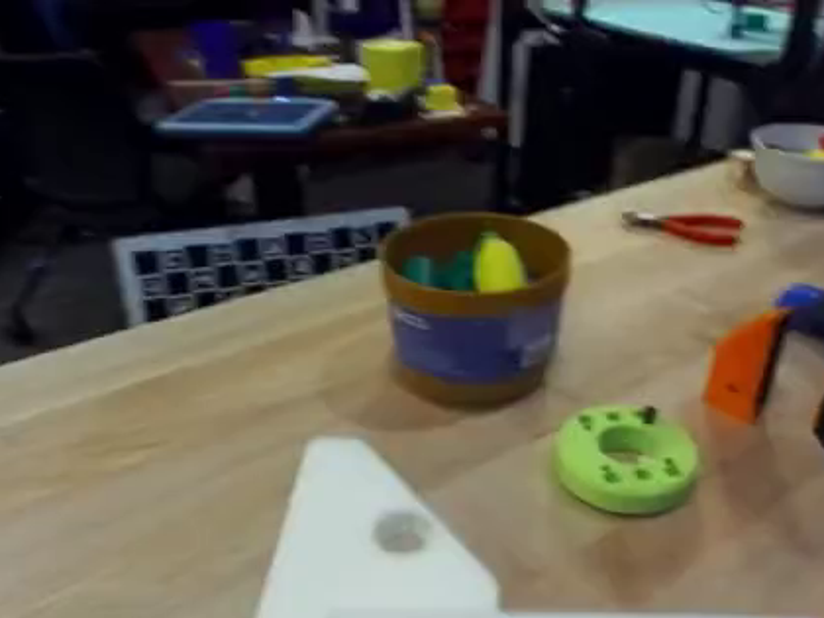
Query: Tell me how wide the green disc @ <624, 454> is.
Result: 3.4 inches
